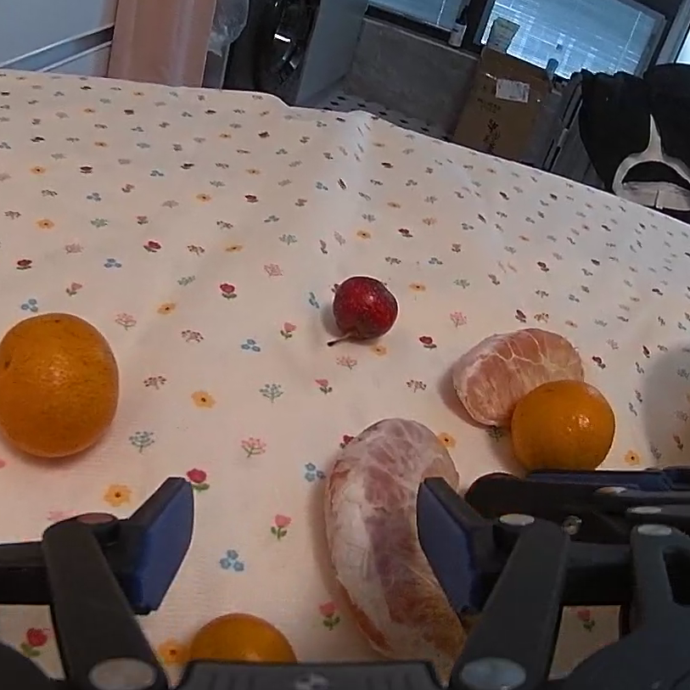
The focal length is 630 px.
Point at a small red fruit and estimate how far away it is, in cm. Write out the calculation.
Location: (364, 303)
Endpoints: (332, 310), (397, 306)
Size in the image = sqrt((397 - 332)^2 + (310 - 306)^2) = 65 px
Real size: about 2.6 cm
Depth = focal length * real size / size in the image = 630 * 2.6 / 65 = 25.2 cm
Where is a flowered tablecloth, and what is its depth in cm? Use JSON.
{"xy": [146, 182], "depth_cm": 30.8}
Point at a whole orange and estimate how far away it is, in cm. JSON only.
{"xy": [54, 386], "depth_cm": 16.1}
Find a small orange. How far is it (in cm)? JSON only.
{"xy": [244, 638], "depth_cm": 13.4}
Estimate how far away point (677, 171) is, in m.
1.015
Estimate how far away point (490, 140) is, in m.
2.314
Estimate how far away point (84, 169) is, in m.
0.306
